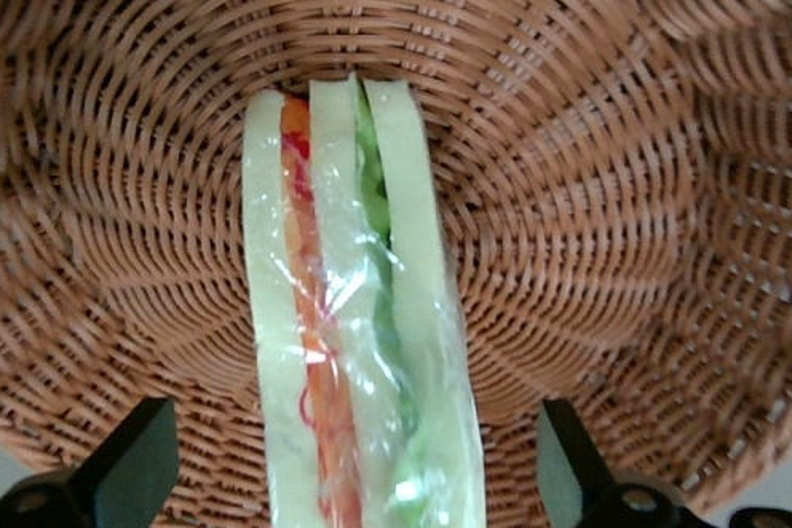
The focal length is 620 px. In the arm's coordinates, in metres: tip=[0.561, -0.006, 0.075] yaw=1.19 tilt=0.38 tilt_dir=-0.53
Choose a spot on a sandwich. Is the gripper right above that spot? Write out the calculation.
Sandwich: pixel (355, 359)
Where the gripper would land: (362, 407)
Offset right in the image: about 0.000 m
Offset up in the image: about 0.022 m
Image right, in the arm's axes = (cos(yaw), sin(yaw)) = (cos(1.19), sin(1.19)) = (0.372, 0.928)
Image up, in the arm's axes = (-sin(yaw), cos(yaw)) = (-0.928, 0.372)
Move = offset right * image right + offset up * image up = 0.000 * (0.372, 0.928) + 0.022 * (-0.928, 0.372) = (-0.020, 0.008) m
New position = tip + move = (0.561, -0.006) + (-0.020, 0.008) = (0.541, 0.002) m
Distance to move = sqrt((-0.020)^2 + 0.008^2) = 0.022 m
Lined up (within 0.02 m)? 0.022 >= 0.02, so no
